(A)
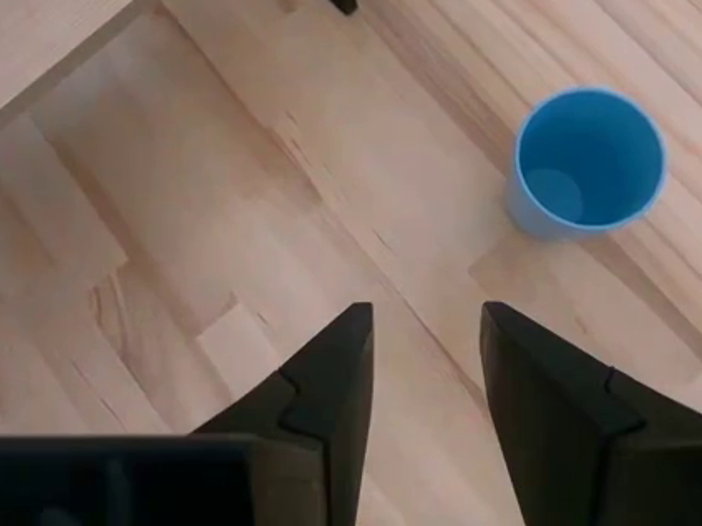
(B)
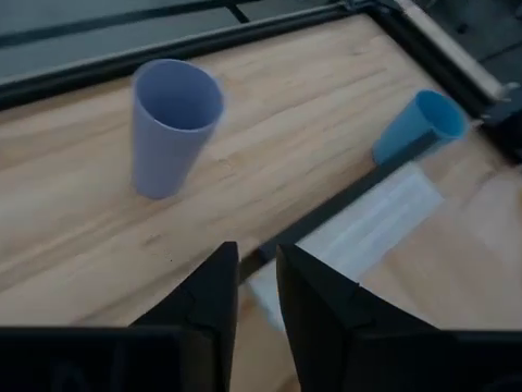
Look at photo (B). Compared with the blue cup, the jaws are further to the right in the image.
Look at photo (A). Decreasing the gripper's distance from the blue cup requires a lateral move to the right.
